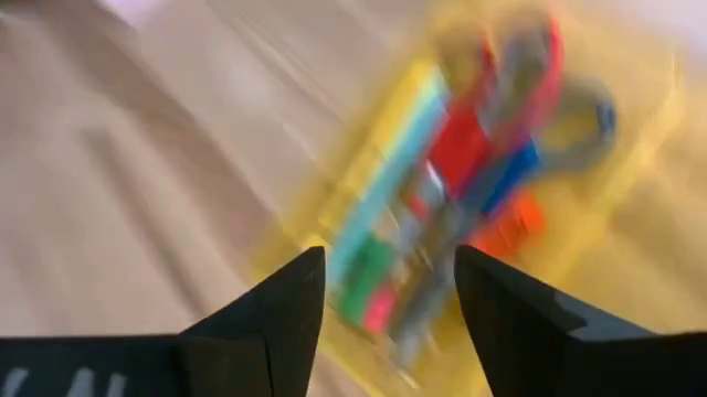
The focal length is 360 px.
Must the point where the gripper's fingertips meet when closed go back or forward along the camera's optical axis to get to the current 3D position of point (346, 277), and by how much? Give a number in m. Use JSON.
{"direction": "forward", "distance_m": 0.104}

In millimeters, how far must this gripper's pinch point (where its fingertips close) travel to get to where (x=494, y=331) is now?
36

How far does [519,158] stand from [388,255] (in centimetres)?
9.1

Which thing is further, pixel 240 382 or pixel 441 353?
pixel 441 353

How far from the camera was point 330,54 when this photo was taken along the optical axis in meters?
0.242

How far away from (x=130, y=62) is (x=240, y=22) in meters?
0.101

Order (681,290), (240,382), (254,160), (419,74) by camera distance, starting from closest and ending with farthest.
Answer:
(240,382) < (681,290) < (419,74) < (254,160)

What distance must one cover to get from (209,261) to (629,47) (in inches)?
11.10

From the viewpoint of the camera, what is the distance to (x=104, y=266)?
25.9 centimetres

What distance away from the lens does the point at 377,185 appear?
21.4cm

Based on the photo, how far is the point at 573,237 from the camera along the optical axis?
186 millimetres

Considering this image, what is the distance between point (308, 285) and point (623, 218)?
17.8 centimetres

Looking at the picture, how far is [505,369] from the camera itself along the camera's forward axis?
0.077m

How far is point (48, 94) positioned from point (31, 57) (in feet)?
0.153

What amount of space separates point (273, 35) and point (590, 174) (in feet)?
0.731

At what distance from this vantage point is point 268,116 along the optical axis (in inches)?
9.67

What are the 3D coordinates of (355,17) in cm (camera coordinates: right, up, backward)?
(-0.4, 12.3, -24.2)

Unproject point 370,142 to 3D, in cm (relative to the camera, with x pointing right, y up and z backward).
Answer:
(0.6, 3.4, -22.3)

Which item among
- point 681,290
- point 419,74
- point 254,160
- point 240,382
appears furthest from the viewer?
point 254,160

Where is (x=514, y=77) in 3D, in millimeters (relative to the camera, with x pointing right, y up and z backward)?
(86, 67, -199)

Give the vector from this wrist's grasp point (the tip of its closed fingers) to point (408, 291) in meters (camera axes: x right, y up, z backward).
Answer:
(0.016, -0.035, -0.094)

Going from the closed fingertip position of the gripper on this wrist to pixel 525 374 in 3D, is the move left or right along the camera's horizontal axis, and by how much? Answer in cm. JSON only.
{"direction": "right", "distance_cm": 2.2}

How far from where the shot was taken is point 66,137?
29.1 cm

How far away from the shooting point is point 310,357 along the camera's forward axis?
8.7 centimetres

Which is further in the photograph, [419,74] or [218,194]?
[218,194]

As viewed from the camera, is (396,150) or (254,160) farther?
(254,160)

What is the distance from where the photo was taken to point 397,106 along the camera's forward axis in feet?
0.711
